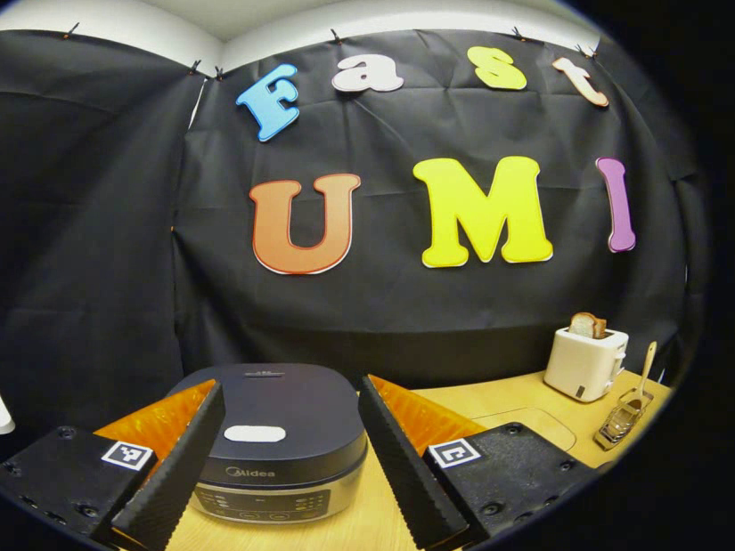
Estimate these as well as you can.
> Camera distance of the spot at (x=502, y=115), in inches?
Roughly 23.5in.
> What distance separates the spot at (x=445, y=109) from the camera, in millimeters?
Estimated at 636mm.
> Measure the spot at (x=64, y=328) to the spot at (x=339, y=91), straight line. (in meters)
approx 1.143m
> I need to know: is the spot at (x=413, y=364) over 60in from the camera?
no
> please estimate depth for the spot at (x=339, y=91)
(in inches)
28.0in.
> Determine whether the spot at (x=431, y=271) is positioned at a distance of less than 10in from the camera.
no
